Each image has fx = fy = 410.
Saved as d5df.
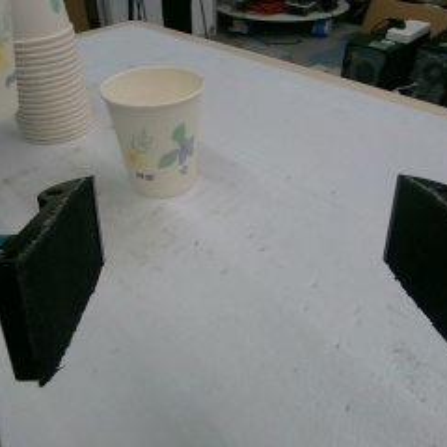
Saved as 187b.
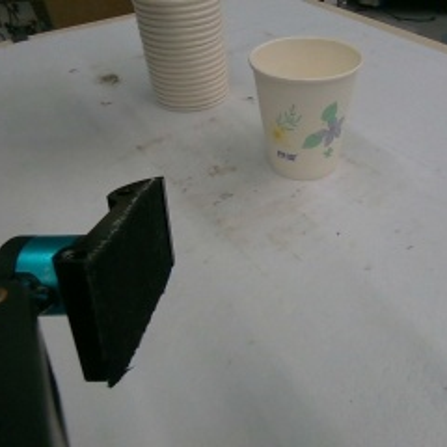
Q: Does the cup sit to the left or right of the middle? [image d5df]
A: left
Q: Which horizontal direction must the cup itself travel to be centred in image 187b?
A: left
